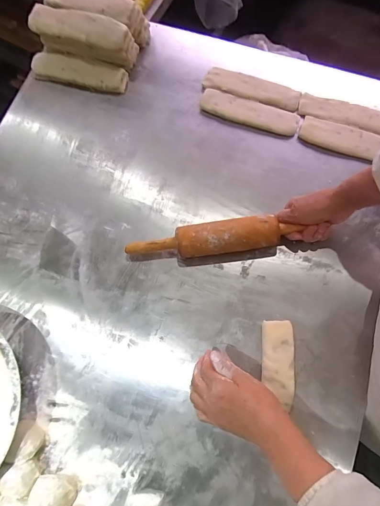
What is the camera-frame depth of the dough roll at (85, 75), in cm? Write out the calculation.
Edge pixels: (31, 62), (127, 83)
Real span parallel to the image plane ≈ 20.0 cm
Apparent span = √((127 − 31)² + (83 − 62)²) = 98 px
Focal length ≈ 320 px
Distance from the camera = focal length × real span / apparent span = 320 × 20.0 / 98 = 65.3 cm
